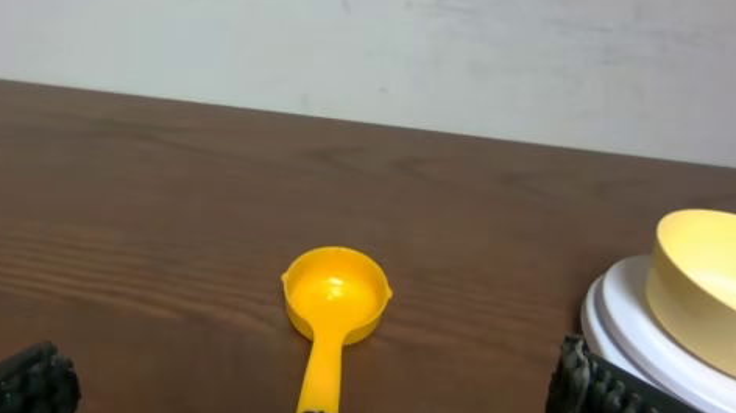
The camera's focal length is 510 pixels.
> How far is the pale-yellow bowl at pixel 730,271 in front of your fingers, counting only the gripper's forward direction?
202 mm forward.
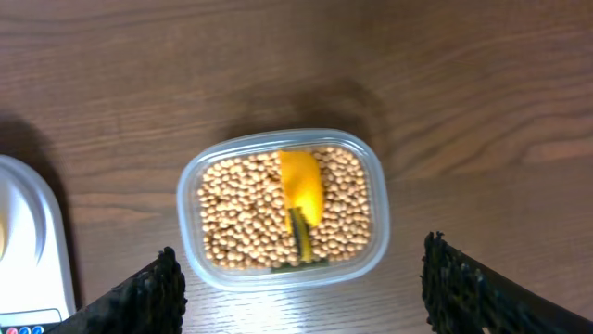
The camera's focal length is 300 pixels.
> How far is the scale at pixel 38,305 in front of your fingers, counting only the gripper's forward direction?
140 mm forward.
